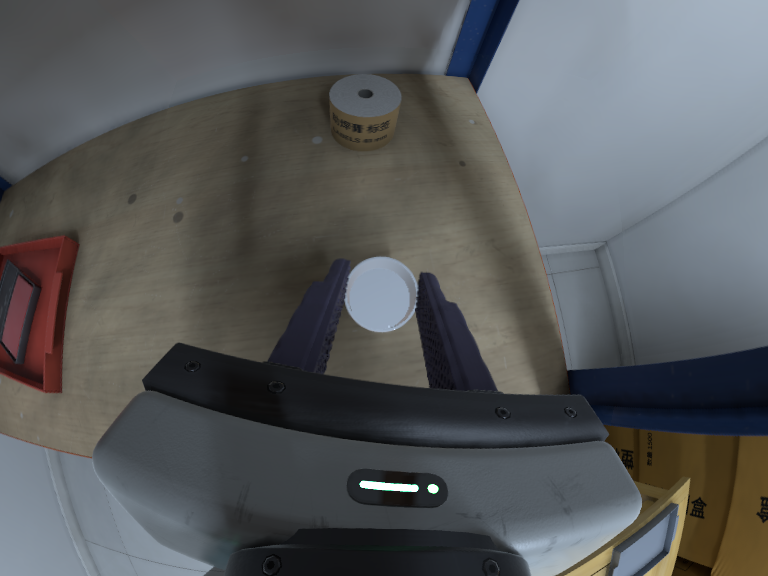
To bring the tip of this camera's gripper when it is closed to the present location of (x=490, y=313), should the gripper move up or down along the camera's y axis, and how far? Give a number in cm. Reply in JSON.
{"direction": "down", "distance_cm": 2.8}

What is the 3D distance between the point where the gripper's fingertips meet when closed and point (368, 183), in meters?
0.132

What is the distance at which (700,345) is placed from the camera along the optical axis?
2.605 ft

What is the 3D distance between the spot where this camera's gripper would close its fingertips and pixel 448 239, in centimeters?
10.9

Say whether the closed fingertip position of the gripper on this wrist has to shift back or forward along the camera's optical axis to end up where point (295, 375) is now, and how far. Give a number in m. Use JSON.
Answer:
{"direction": "back", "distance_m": 0.134}

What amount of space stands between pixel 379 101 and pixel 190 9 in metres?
0.252

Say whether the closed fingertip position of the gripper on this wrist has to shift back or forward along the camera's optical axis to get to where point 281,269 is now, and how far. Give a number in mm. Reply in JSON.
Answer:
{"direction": "forward", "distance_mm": 54}

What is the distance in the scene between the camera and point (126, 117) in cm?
28.7

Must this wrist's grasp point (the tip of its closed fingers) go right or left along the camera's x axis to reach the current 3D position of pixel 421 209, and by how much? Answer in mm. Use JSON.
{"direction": "right", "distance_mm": 37}

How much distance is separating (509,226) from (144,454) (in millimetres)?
329

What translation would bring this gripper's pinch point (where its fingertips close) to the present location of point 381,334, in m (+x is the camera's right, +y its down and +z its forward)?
(-0.001, 0.043, 0.049)

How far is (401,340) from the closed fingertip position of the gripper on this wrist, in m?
0.071

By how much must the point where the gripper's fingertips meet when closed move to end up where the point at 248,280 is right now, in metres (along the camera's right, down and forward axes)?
(-0.121, -0.003, 0.048)

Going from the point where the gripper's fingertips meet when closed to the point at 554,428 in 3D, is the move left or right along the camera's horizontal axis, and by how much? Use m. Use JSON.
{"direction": "right", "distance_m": 0.047}

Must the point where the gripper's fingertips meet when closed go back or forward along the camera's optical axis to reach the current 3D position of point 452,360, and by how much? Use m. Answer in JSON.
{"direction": "back", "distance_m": 0.096}

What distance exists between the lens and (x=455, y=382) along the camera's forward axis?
3.95 inches

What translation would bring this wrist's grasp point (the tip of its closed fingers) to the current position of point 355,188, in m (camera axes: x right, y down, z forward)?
(-0.027, -0.094, 0.082)

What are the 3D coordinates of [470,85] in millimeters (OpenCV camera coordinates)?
(122, -287, 357)

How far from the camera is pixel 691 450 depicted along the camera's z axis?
1.660 feet

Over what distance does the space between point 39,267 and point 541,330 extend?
2.045ft
